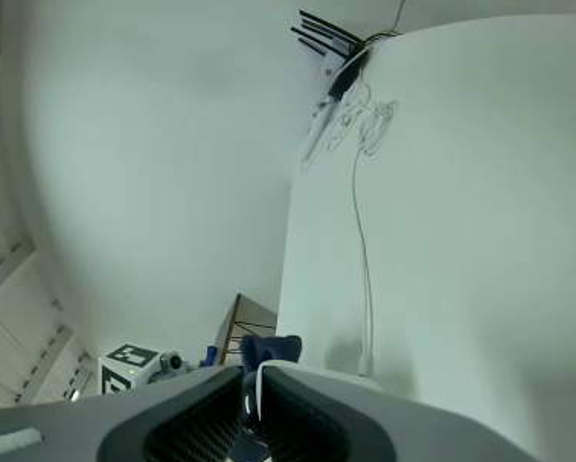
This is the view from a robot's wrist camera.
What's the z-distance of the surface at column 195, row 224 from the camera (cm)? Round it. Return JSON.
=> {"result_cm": 122}
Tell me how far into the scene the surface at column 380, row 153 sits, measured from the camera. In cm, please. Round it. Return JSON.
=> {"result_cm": 35}
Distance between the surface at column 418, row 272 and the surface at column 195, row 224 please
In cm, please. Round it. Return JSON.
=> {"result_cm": 121}
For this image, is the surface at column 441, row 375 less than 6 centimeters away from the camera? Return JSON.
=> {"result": false}
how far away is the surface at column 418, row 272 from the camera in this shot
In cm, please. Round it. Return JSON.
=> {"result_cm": 19}
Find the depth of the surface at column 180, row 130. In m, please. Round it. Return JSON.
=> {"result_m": 0.94}
